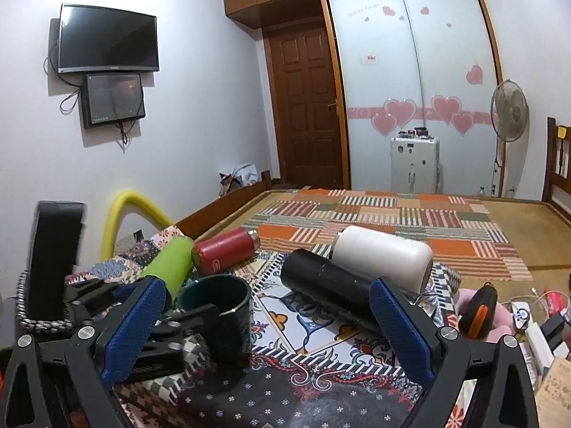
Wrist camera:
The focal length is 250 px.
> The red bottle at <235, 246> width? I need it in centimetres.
around 6.1 centimetres
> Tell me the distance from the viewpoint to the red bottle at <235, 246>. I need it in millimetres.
around 451 millimetres
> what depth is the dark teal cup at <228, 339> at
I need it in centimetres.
around 21.9 centimetres
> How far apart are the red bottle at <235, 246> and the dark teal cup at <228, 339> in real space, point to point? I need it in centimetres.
around 24.0 centimetres
